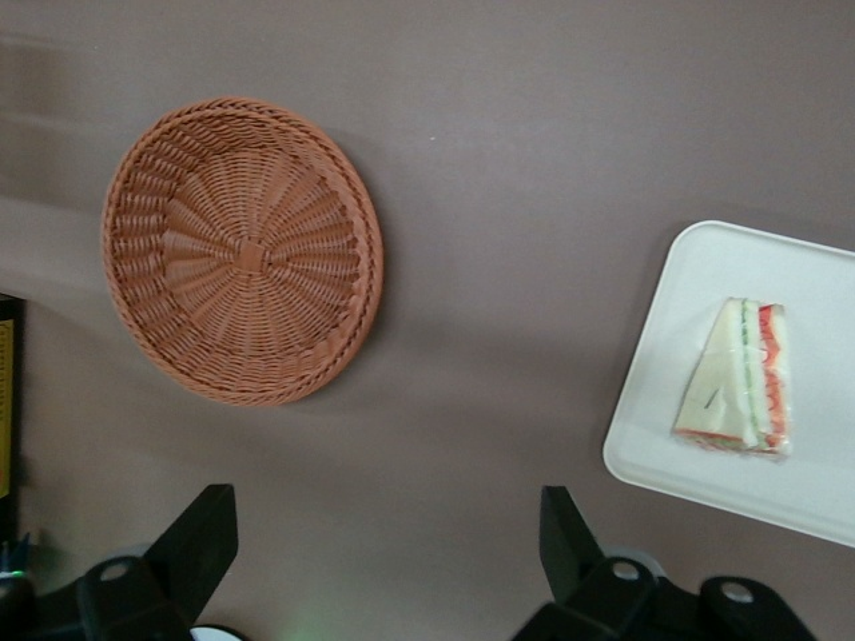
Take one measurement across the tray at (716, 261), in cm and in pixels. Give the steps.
Real size ~ 26.7 cm
Edge pixels: (725, 509), (802, 242)
Size in pixels = sqrt((802 - 725)**2 + (509 - 242)**2) = 278 px
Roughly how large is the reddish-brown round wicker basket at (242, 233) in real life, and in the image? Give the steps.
Real size ~ 28.9 cm
Edge pixels: (242, 99), (242, 403)
Size in pixels = 403 - 99 = 304 px
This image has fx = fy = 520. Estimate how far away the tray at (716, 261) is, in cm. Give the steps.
Depth = focal length * real size / size in pixels = 520 * 26.7 / 278 = 49.9 cm
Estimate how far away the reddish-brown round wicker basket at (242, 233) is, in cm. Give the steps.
Depth = focal length * real size / size in pixels = 520 * 28.9 / 304 = 49.4 cm
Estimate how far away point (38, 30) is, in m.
0.54
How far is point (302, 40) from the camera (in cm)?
50.0
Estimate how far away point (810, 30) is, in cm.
43.1
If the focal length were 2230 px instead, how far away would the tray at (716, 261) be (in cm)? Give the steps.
Depth = focal length * real size / size in pixels = 2230 * 26.7 / 278 = 214.2 cm
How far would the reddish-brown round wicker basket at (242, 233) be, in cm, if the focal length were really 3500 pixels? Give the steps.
Depth = focal length * real size / size in pixels = 3500 * 28.9 / 304 = 332.7 cm
